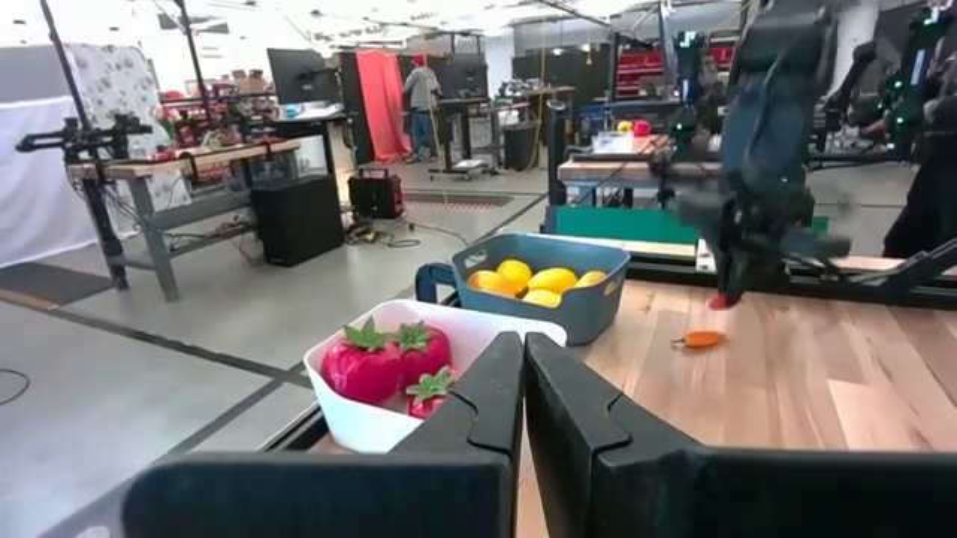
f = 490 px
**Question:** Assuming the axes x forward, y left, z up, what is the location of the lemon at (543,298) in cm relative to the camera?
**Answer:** (55.5, -7.1, -2.9)

